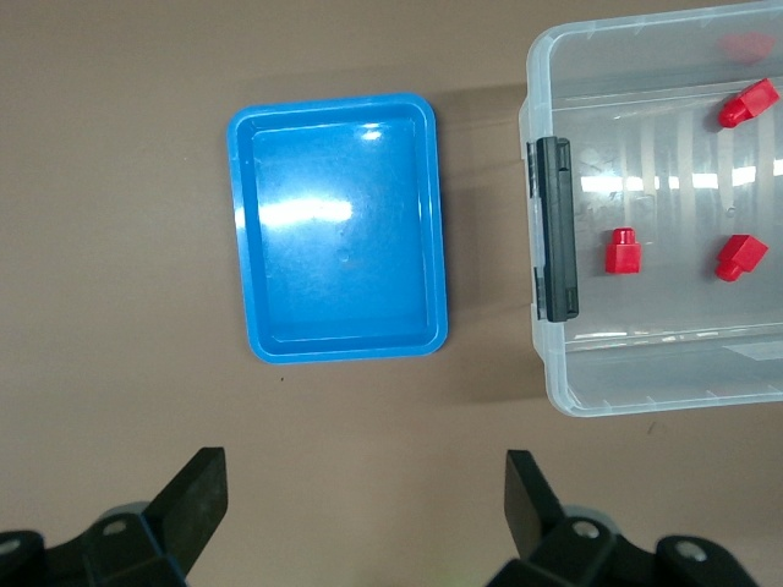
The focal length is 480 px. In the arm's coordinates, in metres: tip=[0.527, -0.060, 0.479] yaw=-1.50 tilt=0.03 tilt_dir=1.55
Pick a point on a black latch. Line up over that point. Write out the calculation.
Black latch: pixel (553, 225)
Spot straight below the gripper: (398, 314)
Error right in the picture ≈ 0.155 m
Error up in the picture ≈ 0.104 m
Picture right, in the arm's axes = (cos(yaw), sin(yaw)) = (cos(-1.50), sin(-1.50)) = (0.071, -0.997)
Picture up, in the arm's axes = (-sin(yaw), cos(yaw)) = (0.997, 0.071)
Move = error right * picture right + error up * picture up = 0.155 * (0.071, -0.997) + 0.104 * (0.997, 0.071) = (0.115, -0.147) m
Goal = tip + move = (0.527, -0.060) + (0.115, -0.147) = (0.642, -0.207) m
Length of the move = sqrt(0.115^2 + (-0.147)^2) = 0.187 m
Already lined up (within 0.02 m)? 0.187 >= 0.02, so no
